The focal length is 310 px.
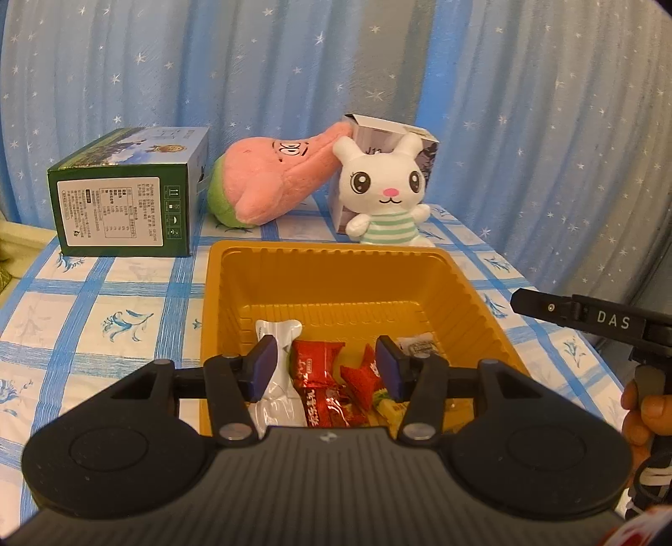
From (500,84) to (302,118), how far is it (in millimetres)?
482

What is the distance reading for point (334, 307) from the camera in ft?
1.160

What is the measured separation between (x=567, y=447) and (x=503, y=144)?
76.9 centimetres

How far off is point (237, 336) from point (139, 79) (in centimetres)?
65.0

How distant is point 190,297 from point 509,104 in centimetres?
74.6

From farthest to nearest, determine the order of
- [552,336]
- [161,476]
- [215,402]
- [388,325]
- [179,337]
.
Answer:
[552,336] > [388,325] > [179,337] > [215,402] > [161,476]

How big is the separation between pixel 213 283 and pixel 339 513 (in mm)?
238

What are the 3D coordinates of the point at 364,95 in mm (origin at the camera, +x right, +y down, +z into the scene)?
(73, -339, 555)

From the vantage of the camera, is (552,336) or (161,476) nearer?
(161,476)

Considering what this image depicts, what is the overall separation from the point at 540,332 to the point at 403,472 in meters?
0.455

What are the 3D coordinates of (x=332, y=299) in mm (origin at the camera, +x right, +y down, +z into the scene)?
(5, 38, 355)

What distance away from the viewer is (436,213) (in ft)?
2.269

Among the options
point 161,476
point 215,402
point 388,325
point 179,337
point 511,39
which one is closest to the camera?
point 161,476

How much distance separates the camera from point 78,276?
0.306 meters

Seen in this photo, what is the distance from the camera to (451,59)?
1.866ft

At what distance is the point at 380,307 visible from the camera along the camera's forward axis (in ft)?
1.207

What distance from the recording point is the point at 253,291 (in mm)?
325

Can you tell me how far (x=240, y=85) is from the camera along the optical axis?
1.916 ft

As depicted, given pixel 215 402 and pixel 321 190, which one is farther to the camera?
pixel 321 190

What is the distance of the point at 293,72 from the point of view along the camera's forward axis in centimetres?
60.0

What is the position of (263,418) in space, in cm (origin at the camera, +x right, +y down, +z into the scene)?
(-4.8, 11.4, 21.2)

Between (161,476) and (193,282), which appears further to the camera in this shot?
(193,282)

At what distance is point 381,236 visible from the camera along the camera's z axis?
419mm
